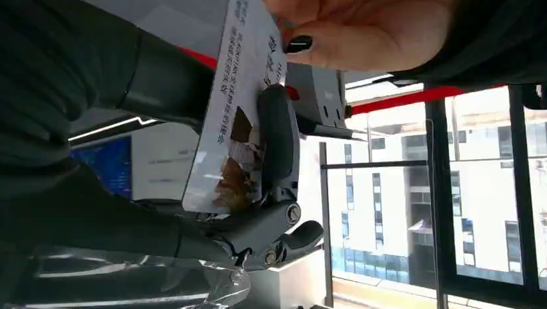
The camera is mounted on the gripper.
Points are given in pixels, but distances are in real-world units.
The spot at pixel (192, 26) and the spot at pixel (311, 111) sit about 1.64m from each other.
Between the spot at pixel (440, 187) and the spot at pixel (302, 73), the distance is 2.63m.
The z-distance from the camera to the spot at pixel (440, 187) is 3.09m.
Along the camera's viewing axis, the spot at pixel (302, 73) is 1.18m out.
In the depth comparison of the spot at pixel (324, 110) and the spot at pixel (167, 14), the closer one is the spot at pixel (324, 110).
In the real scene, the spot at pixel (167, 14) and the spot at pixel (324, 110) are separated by 1.61m, point to point.
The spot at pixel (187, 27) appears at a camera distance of 2.33m.
